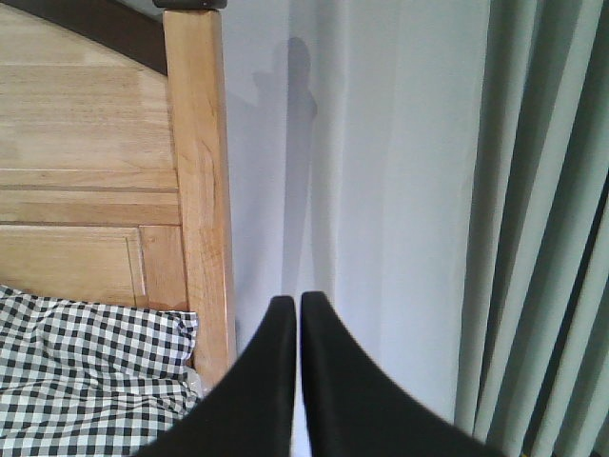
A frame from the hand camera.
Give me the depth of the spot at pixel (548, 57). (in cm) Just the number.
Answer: 78.5
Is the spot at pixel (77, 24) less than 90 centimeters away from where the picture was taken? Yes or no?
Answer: yes
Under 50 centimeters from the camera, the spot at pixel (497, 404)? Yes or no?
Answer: no
